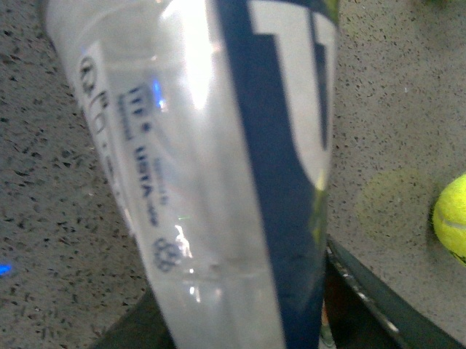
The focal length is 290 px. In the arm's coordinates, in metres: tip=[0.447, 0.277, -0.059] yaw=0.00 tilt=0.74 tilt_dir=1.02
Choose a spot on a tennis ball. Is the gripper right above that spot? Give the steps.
Tennis ball: at (448, 217)
Where the gripper would land: (220, 234)
Offset right in the picture ≈ 0.150 m
Offset up in the picture ≈ 0.007 m
Picture right, in the arm's axes = (cos(yaw), sin(yaw)) = (cos(0.00), sin(0.00)) = (1.000, 0.000)
Picture up, in the arm's axes = (-sin(yaw), cos(yaw)) = (0.000, 1.000)
Move = offset right × picture right + offset up × picture up = 0.150 × (1.000, 0.000) + 0.007 × (0.000, 1.000) = (0.150, 0.007) m
New position = tip + move = (0.447, 0.277) + (0.150, 0.007) = (0.597, 0.284) m
Distance to move = √(0.150² + 0.007²) = 0.150 m
Lined up (within 0.02 m)? 0.150 ≥ 0.02, so no
